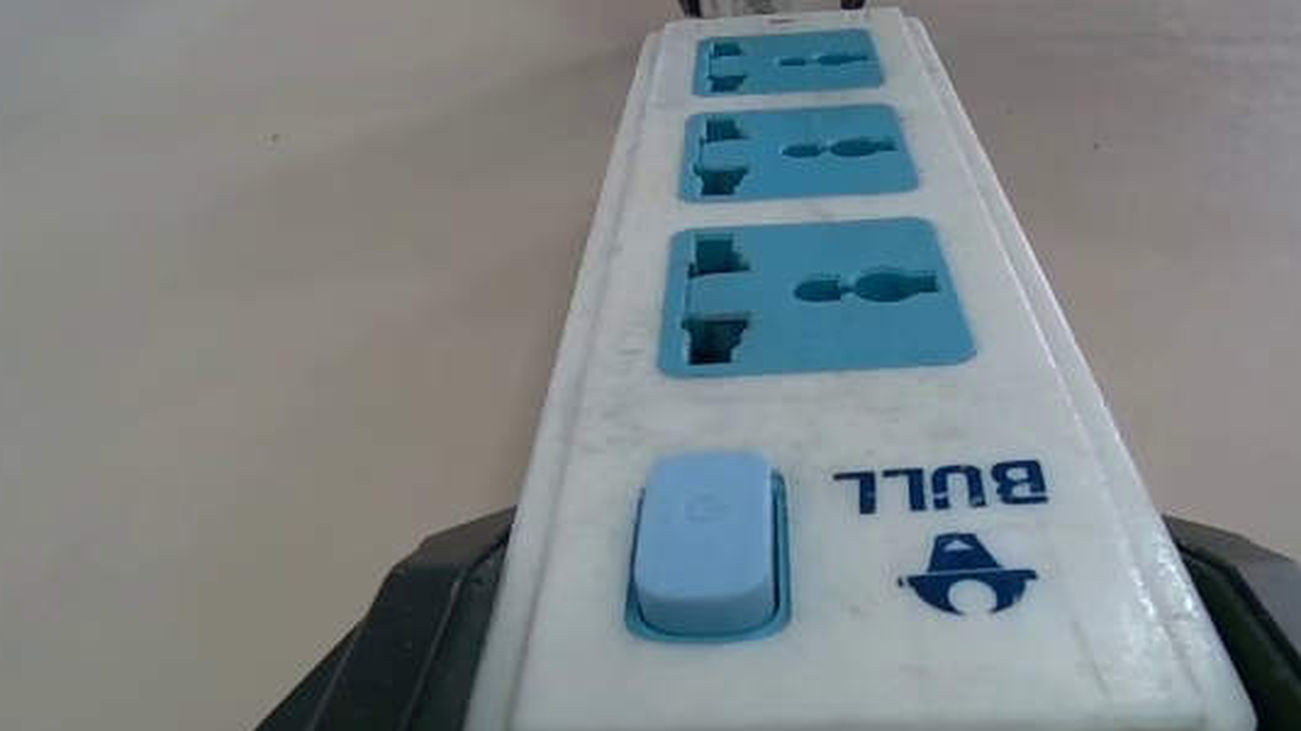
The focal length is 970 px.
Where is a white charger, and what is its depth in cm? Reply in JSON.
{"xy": [856, 661], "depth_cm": 6.9}
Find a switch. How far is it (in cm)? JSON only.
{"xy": [705, 561], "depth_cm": 7.2}
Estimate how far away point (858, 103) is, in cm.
15.2
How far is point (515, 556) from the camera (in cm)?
7.8
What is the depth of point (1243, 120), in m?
0.210
